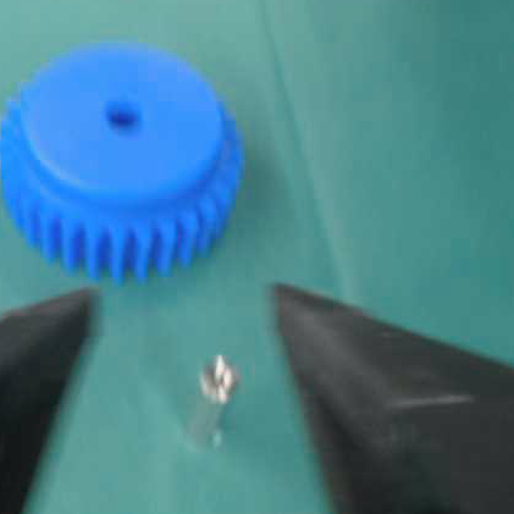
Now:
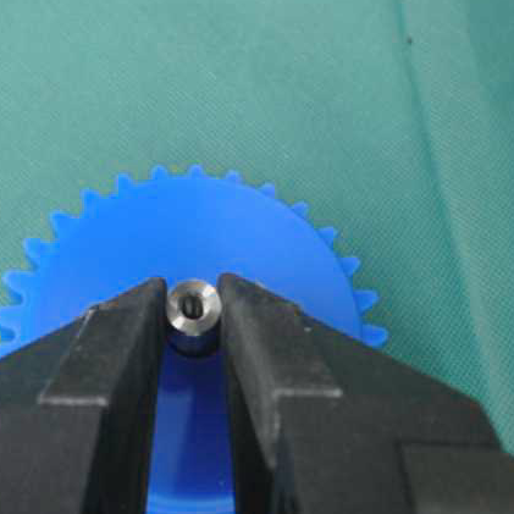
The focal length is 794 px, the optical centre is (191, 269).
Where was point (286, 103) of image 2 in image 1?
[196, 44]
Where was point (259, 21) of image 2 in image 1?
[180, 2]
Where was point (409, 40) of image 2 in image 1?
[274, 14]
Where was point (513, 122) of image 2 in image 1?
[337, 57]
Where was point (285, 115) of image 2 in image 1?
[195, 50]
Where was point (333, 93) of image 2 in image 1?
[225, 40]
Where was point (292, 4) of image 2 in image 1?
out of view
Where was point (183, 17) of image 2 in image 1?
out of view
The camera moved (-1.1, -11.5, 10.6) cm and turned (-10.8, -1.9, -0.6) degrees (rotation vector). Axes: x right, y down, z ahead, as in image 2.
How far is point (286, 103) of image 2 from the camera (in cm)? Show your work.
Match in image 1: (196, 44)
Lens distortion: small
Without the rotation = (196, 44) rotated by (10.8, 1.9, 0.6) degrees = (227, -129)
Disparity in y = -129 - 103 = -232 px
Pixels from centre = -129 - 269 = -398 px
Depth = (focal length × move down - pixels from centre × move ahead) / disparity = (794 × (-11.5) - (-398) × 10.6) / (-232) = (-9131 - (-4218.8)) / (-232) = -4912.2 / (-232) = 21.2 cm
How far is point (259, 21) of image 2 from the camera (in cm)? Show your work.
Match in image 1: (180, 2)
Lens distortion: small
Without the rotation = (180, 2) rotated by (10.8, 1.9, 0.6) degrees = (210, -178)
Disparity in y = -178 - 21 = -199 px
Pixels from centre = -178 - 269 = -447 px
Depth = (focal length × move down - pixels from centre × move ahead) / disparity = (794 × (-11.5) - (-447) × 10.6) / (-199) = (-9131 - (-4738.2)) / (-199) = -4392.8 / (-199) = 22.1 cm
